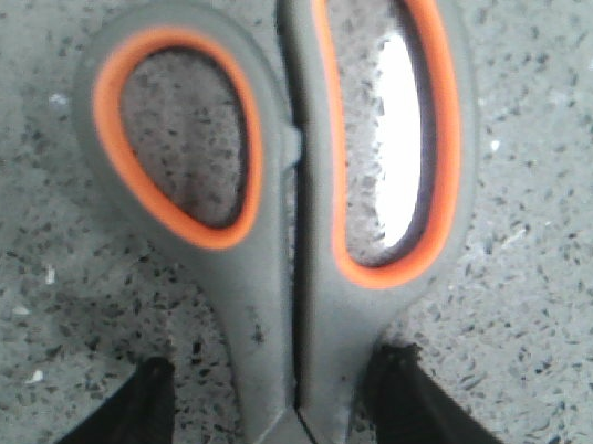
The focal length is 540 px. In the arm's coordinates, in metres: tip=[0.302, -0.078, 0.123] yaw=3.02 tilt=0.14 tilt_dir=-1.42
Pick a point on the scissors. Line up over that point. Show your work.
Scissors: at (267, 265)
Spot straight below the gripper: (278, 396)
Error right in the image ≈ -0.004 m
Error up in the image ≈ 0.029 m
Image right, in the arm's axes = (cos(yaw), sin(yaw)) = (cos(3.02), sin(3.02)) = (-0.993, 0.121)
Image up, in the arm's axes = (-sin(yaw), cos(yaw)) = (-0.121, -0.993)
Move = error right × image right + error up × image up = -0.004 × (-0.993, 0.121) + 0.029 × (-0.121, -0.993) = (0.000, -0.029) m
Goal = tip + move = (0.302, -0.078) + (0.000, -0.029) = (0.302, -0.107) m
Distance to move = √(0.000² + (-0.029)²) = 0.029 m
Lined up before moving (within 0.02 m)? 0.029 ≥ 0.02, so no
